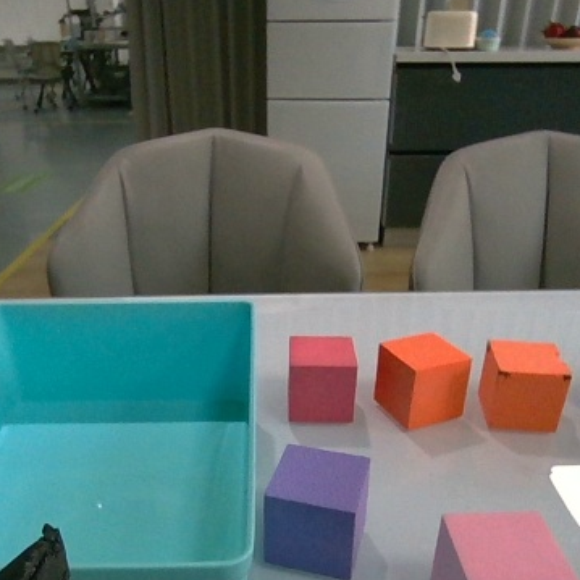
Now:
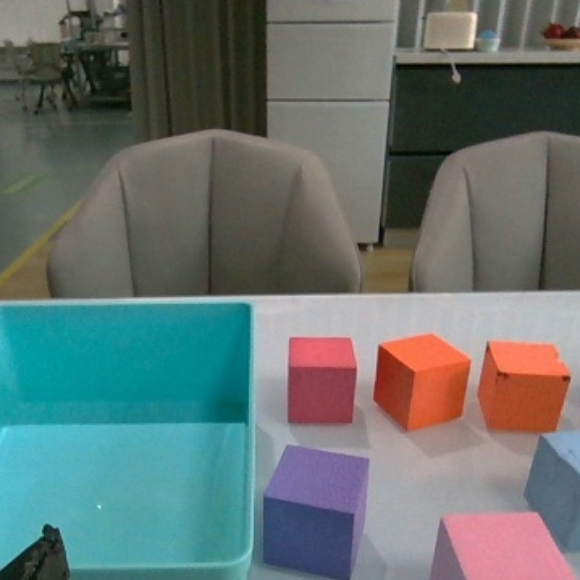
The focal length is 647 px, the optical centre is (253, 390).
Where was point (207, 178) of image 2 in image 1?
[207, 177]
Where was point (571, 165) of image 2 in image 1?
[572, 164]
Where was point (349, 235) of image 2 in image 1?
[350, 234]
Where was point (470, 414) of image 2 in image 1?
[471, 413]
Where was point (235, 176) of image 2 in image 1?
[235, 175]
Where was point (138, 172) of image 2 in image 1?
[138, 170]
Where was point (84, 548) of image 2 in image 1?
[84, 547]
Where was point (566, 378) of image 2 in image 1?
[567, 377]
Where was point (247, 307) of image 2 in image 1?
[248, 306]
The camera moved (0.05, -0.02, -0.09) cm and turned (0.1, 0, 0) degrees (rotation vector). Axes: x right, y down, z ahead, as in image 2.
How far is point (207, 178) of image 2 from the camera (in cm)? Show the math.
In image 1: (207, 177)
Lens distortion: small
Corrected for the turn = (207, 177) rotated by (-0.1, 0, 0) degrees = (207, 178)
Shift in x = 207 − 207 = 0 px, too small to triangulate
Depth by eye ≈ 99.5 cm
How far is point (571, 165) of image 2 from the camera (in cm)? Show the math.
In image 1: (572, 164)
Lens distortion: small
Corrected for the turn = (572, 164) rotated by (-0.1, 0, 0) degrees = (572, 165)
Shift in x = 572 − 571 = 1 px, too small to triangulate
Depth by eye ≈ 99.9 cm
